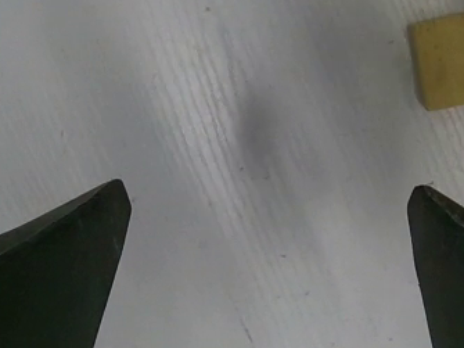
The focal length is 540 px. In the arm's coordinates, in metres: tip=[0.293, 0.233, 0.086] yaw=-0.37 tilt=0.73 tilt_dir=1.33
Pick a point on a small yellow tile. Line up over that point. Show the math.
Small yellow tile: at (448, 61)
Going straight down, the gripper lands at: (293, 148)
Offset right in the image ≈ 0.057 m
Offset up in the image ≈ 0.036 m
Image right, in the arm's axes = (cos(yaw), sin(yaw)) = (cos(-0.37), sin(-0.37)) = (0.932, -0.362)
Image up, in the arm's axes = (-sin(yaw), cos(yaw)) = (0.362, 0.932)
Move = offset right * image right + offset up * image up = 0.057 * (0.932, -0.362) + 0.036 * (0.362, 0.932) = (0.066, 0.013) m
New position = tip + move = (0.293, 0.233) + (0.066, 0.013) = (0.359, 0.246) m
Distance to move = sqrt(0.066^2 + 0.013^2) = 0.067 m
Lined up before moving (within 0.02 m)? 0.067 >= 0.02, so no
